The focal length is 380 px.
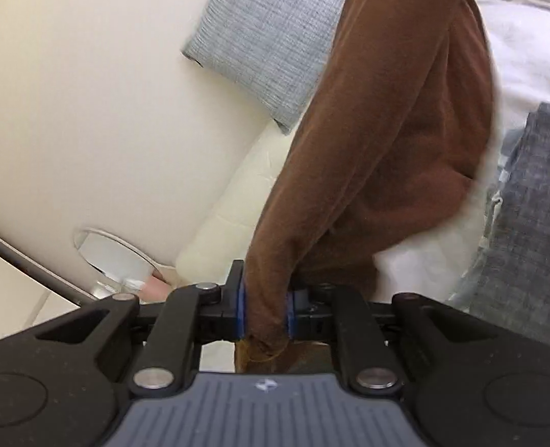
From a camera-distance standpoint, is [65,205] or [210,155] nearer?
[210,155]

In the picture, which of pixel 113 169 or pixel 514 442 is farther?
pixel 113 169

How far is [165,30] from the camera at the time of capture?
1025 millimetres

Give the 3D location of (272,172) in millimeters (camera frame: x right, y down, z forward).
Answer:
(-8, -149, 1091)

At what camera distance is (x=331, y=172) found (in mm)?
113

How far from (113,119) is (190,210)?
0.484 m

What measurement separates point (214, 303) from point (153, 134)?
131.6 centimetres

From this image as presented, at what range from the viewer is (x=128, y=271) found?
1923mm

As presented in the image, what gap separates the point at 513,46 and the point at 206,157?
1089 millimetres

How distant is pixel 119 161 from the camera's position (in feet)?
4.677

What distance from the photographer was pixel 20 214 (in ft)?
5.933

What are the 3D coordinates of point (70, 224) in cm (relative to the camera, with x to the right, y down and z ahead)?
(-106.4, 3.2, 177.2)

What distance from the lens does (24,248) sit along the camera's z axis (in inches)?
80.05

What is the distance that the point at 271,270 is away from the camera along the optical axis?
0.114 meters

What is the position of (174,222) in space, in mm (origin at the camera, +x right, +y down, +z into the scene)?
(-431, 1, 1590)

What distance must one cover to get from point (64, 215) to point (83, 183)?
0.314m

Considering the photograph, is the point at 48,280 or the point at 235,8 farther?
the point at 48,280

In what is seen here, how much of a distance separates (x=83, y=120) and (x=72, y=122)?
65 millimetres

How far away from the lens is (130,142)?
134.6 centimetres

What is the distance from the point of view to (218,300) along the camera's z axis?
0.104 m

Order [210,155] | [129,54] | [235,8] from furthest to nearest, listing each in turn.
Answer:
[210,155], [129,54], [235,8]

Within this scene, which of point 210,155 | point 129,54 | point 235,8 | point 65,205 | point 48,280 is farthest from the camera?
point 48,280

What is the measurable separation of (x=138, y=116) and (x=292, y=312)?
4.338 feet
